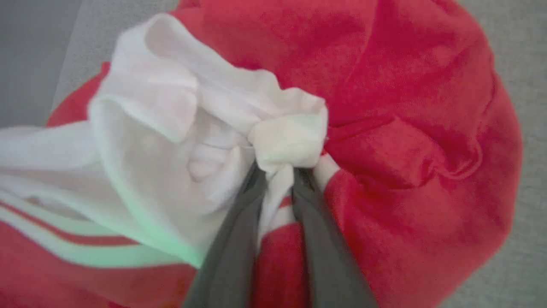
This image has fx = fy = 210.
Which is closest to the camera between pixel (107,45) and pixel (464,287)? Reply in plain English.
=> In this photo, of pixel (107,45) and pixel (464,287), the one closer to the camera is pixel (464,287).
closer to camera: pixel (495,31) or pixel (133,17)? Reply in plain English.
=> Weighing pixel (495,31) against pixel (133,17) for camera distance, the nearer is pixel (495,31).
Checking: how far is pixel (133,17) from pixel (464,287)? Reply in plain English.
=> Between pixel (133,17) and pixel (464,287), the distance is 25.3 cm.
